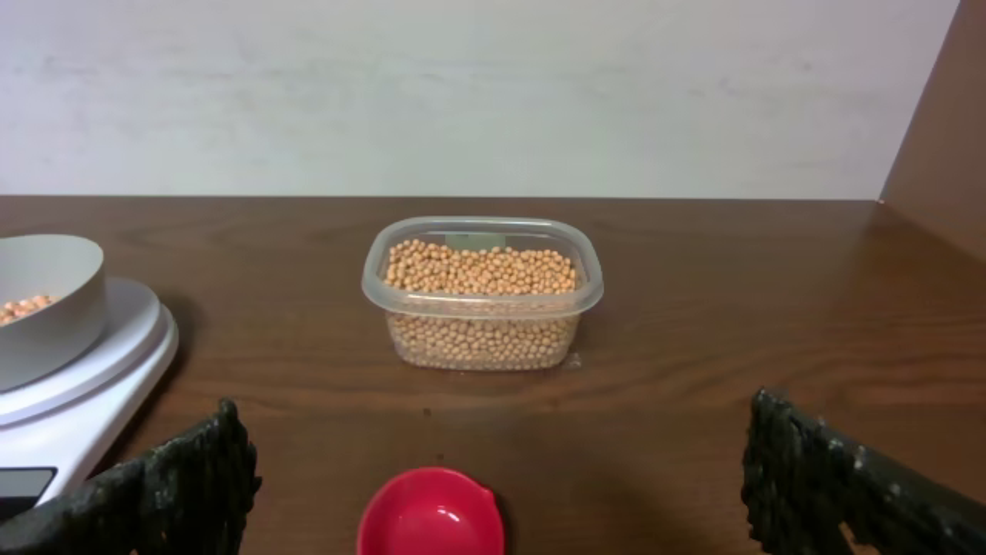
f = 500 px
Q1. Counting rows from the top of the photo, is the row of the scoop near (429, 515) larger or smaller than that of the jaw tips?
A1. larger

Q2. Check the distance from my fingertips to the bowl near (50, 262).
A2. 14.7 inches

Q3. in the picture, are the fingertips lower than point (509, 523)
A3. no

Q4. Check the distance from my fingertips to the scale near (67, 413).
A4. 12.0 inches

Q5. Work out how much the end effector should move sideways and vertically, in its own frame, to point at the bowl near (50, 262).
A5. 11.4 inches left / 2.2 inches down

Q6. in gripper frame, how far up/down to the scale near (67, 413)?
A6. 4.6 inches down

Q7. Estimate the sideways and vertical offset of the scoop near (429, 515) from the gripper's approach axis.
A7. 1.1 inches left / 5.2 inches down

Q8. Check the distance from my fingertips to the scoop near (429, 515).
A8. 6.6 inches

